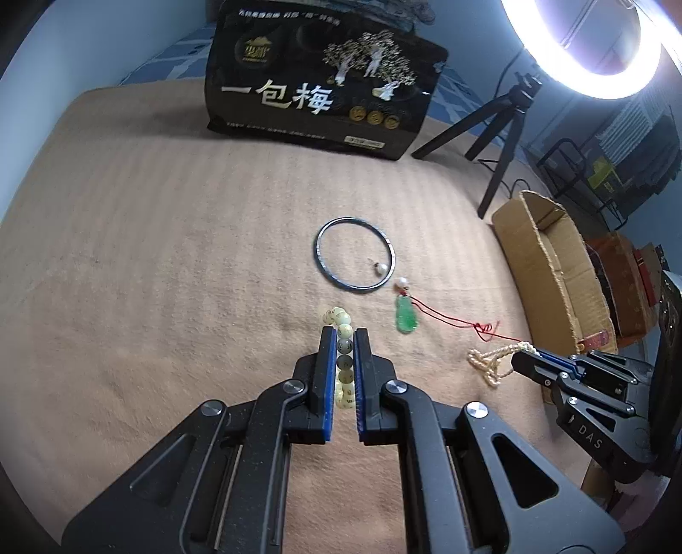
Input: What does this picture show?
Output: A black gripper reaches over a beaded bracelet on a tan surface, with a bangle, a green pendant on red cord, a black package, a cardboard box and a lit ring light around it.
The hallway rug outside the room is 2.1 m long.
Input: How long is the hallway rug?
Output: 2.1 m
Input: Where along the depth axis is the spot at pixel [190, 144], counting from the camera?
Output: around 0.223 m
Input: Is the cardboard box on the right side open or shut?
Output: Open
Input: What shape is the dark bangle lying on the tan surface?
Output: A round ring
